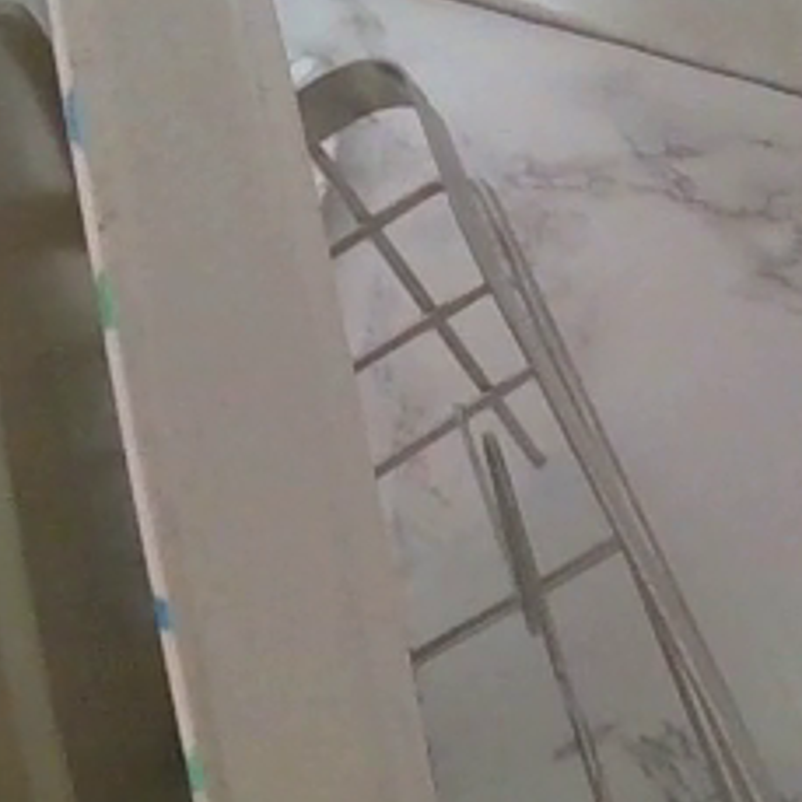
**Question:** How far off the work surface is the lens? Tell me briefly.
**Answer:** The camera is 9.8 in above the work surface.

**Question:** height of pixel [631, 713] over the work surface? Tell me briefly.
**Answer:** Pixel [631, 713] is 0.0 in above the work surface.

